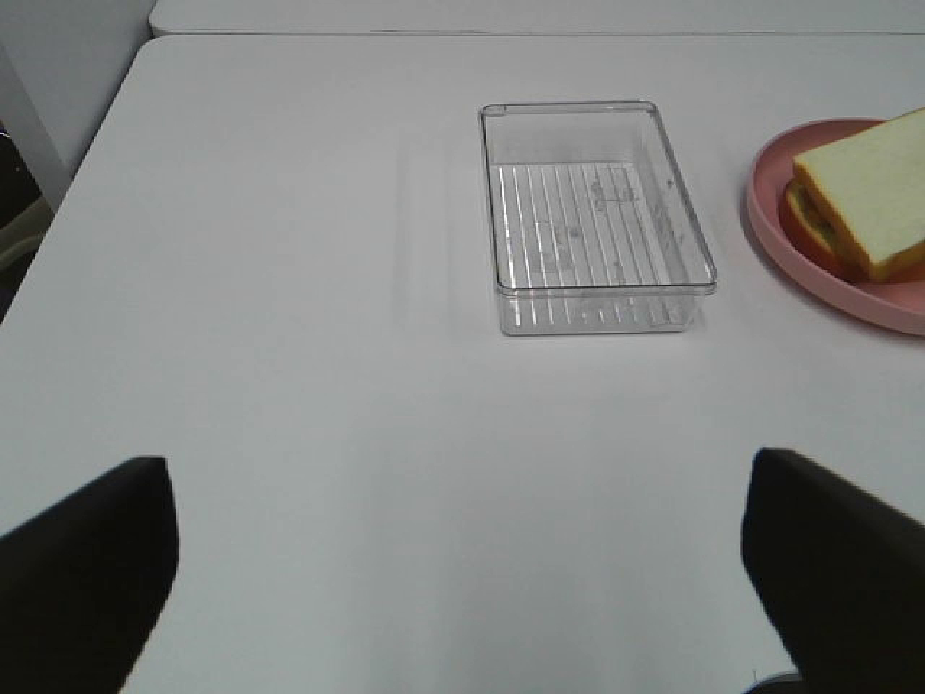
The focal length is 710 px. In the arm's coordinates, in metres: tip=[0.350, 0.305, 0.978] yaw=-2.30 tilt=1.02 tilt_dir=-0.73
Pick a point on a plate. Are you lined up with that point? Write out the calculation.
Plate: pixel (893, 307)
Spot straight below the gripper: below the picture
Gap right in the picture ≈ 0.270 m
Gap up in the picture ≈ 0.224 m
Picture right, in the arm's axes = (cos(yaw), sin(yaw)) = (cos(-2.30), sin(-2.30)) = (-0.666, -0.746)
Picture up, in the arm's axes = (-sin(yaw), cos(yaw)) = (0.746, -0.666)
Move = gap right * picture right + gap up * picture up = 0.270 * (-0.666, -0.746) + 0.224 * (0.746, -0.666) = (-0.013, -0.351) m
Target = tip + move = (0.350, 0.305) + (-0.013, -0.351) = (0.337, -0.046) m
Distance to move = sqrt((-0.013)^2 + (-0.351)^2) = 0.351 m
Lined up (within 0.02 m)? 0.351 >= 0.02, so no
